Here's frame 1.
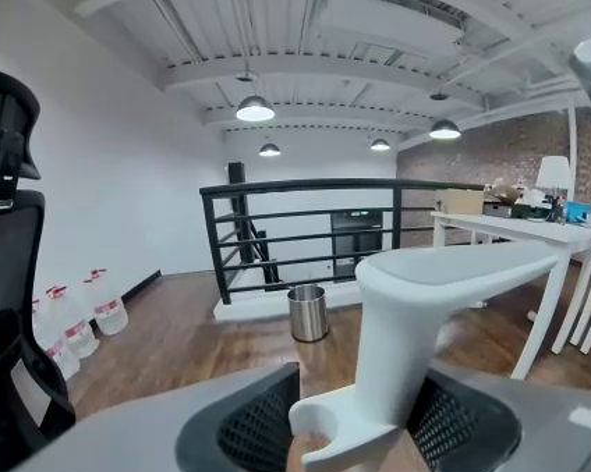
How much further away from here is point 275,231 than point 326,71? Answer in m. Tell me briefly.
Approximately 4.29 m.

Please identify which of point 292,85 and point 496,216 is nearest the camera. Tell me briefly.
Should be point 496,216.

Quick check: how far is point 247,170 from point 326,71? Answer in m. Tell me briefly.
It's about 4.34 m.

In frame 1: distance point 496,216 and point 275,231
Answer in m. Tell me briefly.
Straight line: 6.50 m.

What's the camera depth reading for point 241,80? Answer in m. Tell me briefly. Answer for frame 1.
That's 2.55 m.

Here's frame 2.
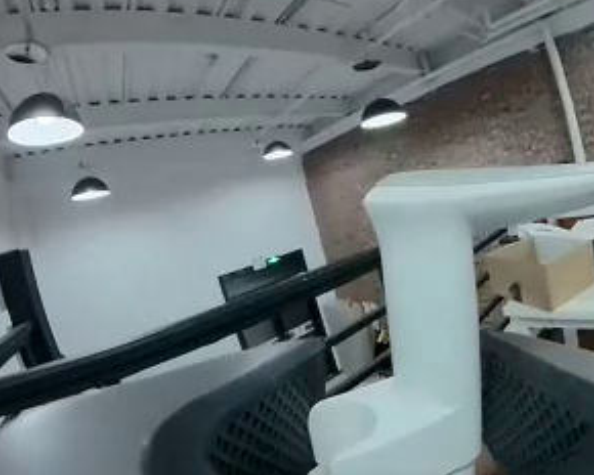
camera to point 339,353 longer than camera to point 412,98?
yes

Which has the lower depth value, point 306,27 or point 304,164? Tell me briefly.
The closer one is point 306,27.

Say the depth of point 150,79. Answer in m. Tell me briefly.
About 3.42 m.

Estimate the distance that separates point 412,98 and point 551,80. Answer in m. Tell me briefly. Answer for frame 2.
That's roughly 2.11 m.

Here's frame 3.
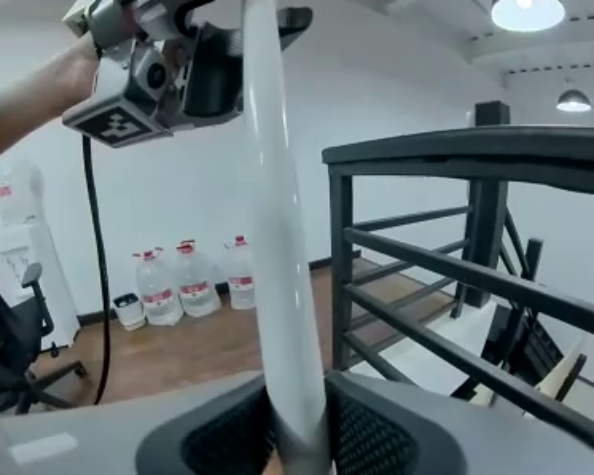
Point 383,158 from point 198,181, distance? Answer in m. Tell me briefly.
About 1.58 m.

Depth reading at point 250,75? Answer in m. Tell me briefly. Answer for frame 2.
I'd say 3.87 m.

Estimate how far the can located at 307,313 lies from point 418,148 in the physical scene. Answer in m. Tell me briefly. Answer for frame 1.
That's roughly 6.42 m.

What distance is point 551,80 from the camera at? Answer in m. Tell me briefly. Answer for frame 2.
Close to 2.36 m.

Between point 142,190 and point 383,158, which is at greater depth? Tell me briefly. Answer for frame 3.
Point 142,190.

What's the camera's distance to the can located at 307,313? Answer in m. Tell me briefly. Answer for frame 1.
1.21 m or so.

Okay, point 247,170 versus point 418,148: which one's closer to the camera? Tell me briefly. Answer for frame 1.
Point 418,148 is closer.

